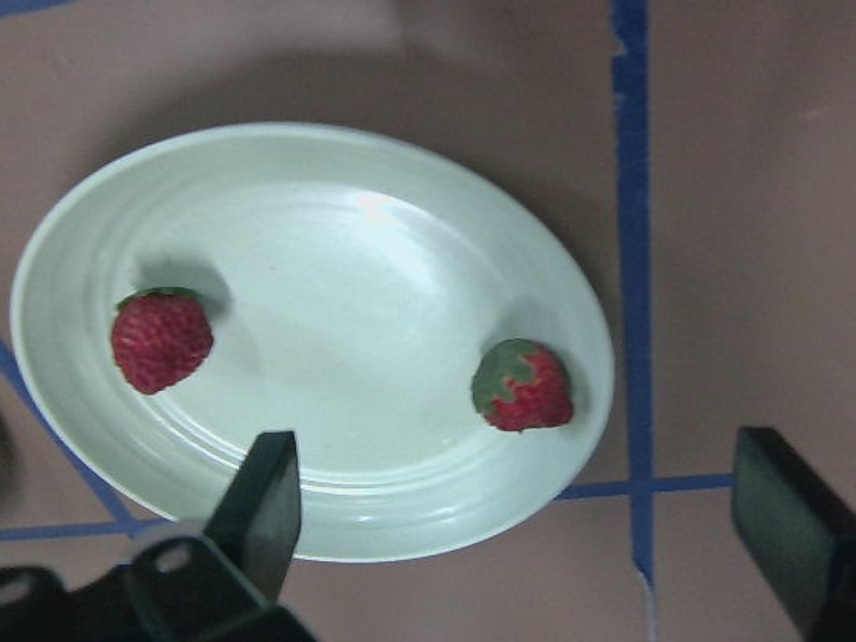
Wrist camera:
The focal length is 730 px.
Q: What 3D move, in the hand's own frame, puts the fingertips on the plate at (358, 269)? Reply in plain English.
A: 1.8 inches to the left, 0.9 inches up and 3.1 inches forward to get there.
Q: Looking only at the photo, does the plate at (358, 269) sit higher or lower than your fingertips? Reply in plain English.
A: The plate at (358, 269) is higher in the photo.
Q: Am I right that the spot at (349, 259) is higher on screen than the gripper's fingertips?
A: Yes.
